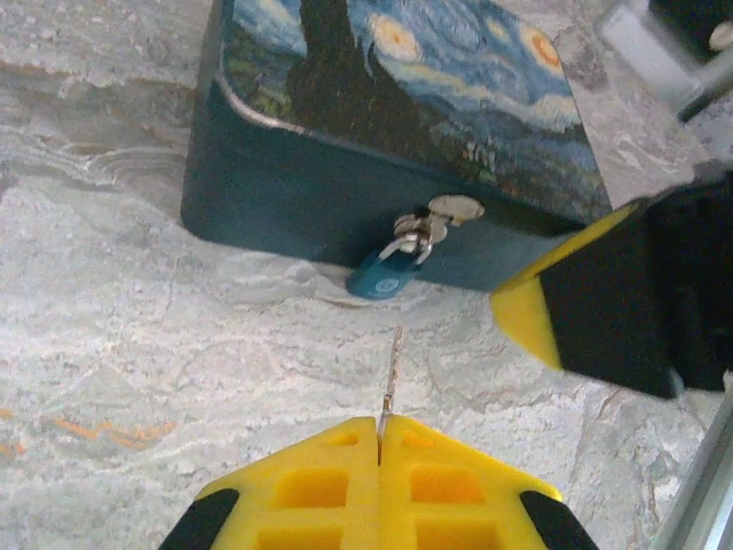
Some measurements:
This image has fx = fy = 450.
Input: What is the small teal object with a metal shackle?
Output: It is a padlock.
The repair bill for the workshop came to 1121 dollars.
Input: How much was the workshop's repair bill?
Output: The repair bill was 1121 dollars.
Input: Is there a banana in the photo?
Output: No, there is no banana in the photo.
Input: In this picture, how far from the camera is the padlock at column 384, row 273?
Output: 7.1 inches
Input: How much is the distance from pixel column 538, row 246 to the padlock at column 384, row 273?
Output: 2.7 inches
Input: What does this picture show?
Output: Yellow gripper fingers hold a small thin metal piece on a marbled grey surface, near a dark box with a swirling painted lid and a lock on its front.
